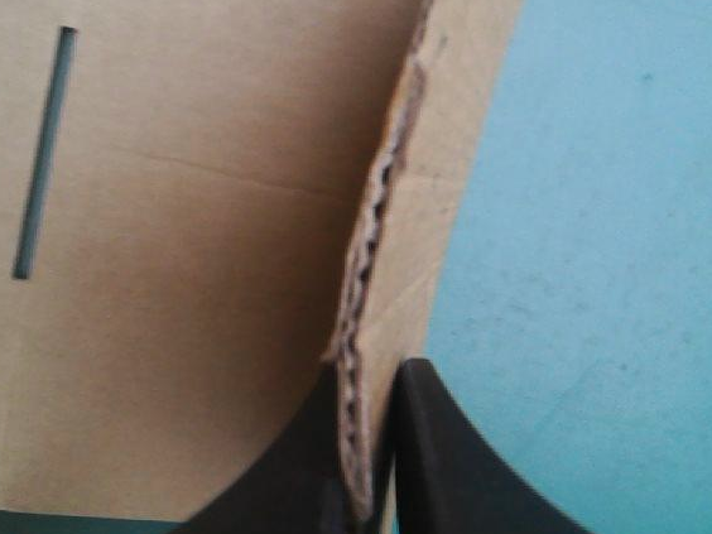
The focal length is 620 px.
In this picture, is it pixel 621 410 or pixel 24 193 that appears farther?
pixel 621 410

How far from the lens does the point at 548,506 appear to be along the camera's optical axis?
74mm

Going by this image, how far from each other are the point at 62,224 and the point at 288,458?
9.7 cm

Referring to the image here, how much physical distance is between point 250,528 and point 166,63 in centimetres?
11.4

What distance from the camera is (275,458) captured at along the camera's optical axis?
0.084 m

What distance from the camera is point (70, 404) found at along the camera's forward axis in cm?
16.2

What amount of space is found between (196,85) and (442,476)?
0.361ft

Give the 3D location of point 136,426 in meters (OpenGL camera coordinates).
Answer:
(-0.057, -0.041, -0.166)

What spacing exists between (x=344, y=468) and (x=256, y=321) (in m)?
0.085

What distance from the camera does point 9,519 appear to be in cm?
16.5

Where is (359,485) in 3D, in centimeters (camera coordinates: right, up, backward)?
(0.0, -3.1, -8.9)

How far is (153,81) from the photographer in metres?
0.147

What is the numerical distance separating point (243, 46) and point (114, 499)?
121mm

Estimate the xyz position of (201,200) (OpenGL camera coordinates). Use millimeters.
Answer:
(-38, 17, -156)

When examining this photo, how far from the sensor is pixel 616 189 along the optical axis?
0.178 meters

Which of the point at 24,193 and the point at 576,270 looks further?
the point at 576,270

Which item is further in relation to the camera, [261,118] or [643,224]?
[643,224]

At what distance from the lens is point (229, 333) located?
16.5cm

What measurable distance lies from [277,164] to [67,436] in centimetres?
8.7

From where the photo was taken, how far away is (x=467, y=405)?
18.5 cm

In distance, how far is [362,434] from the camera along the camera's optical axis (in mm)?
89
